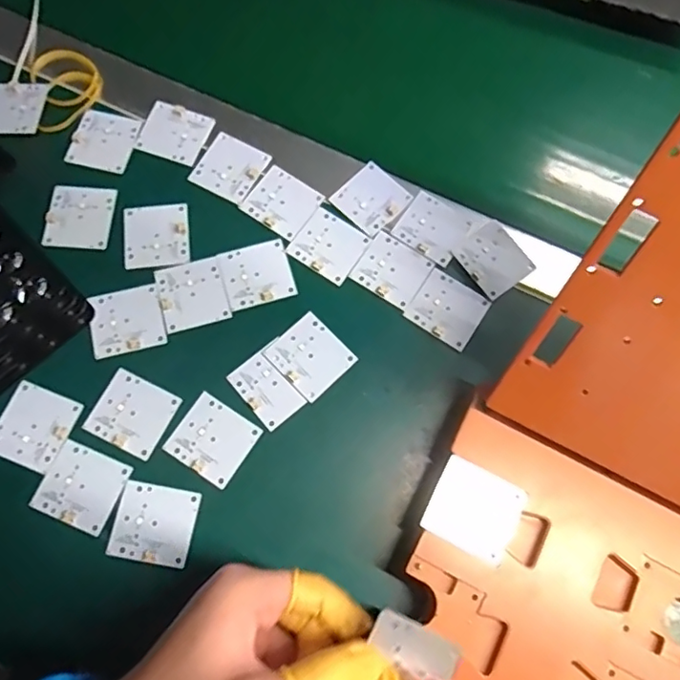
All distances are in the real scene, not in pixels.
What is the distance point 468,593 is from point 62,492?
24.8 centimetres

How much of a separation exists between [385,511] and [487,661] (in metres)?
0.098

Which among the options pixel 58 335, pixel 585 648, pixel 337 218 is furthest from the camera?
pixel 337 218

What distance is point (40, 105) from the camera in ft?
1.367

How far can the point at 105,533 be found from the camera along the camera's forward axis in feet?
1.112

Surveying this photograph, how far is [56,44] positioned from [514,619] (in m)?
0.511

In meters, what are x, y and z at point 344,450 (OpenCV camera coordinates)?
(0.003, 0.072, 0.364)

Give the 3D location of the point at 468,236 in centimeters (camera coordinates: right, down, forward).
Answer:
(9.3, -7.5, 40.4)

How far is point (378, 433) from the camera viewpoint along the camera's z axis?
36.7cm

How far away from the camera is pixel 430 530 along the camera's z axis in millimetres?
314

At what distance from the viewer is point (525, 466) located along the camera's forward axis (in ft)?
1.086

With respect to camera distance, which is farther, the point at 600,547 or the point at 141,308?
the point at 141,308

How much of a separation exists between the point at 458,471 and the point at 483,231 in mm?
177

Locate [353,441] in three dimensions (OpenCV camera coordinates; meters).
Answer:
(0.009, 0.066, 0.365)

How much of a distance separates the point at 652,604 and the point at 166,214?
15.28 inches

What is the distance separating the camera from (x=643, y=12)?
0.452 meters

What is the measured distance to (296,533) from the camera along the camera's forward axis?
350 millimetres

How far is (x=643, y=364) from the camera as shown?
0.282 meters

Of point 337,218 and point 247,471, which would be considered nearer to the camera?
point 247,471

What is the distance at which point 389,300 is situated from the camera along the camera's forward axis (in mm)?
390

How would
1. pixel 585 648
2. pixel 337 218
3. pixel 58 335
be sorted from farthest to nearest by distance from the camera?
pixel 337 218, pixel 58 335, pixel 585 648

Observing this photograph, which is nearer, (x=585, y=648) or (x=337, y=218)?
(x=585, y=648)

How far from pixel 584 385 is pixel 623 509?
0.270ft
